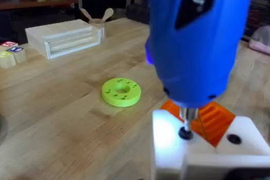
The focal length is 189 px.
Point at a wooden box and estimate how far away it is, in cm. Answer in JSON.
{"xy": [63, 39], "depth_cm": 57.1}
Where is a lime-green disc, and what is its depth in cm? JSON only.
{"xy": [121, 92], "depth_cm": 45.0}
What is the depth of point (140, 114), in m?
0.405
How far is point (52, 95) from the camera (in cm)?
41.9
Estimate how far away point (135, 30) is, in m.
0.808
